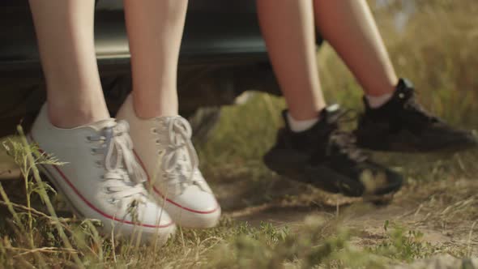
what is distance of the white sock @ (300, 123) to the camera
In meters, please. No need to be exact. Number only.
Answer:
1.39
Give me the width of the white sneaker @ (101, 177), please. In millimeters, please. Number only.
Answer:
110
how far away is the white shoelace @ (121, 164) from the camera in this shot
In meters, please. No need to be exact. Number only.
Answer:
1.13
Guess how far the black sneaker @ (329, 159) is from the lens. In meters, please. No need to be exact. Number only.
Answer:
1.37
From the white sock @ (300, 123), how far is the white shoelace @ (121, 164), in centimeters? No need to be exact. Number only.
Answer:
37
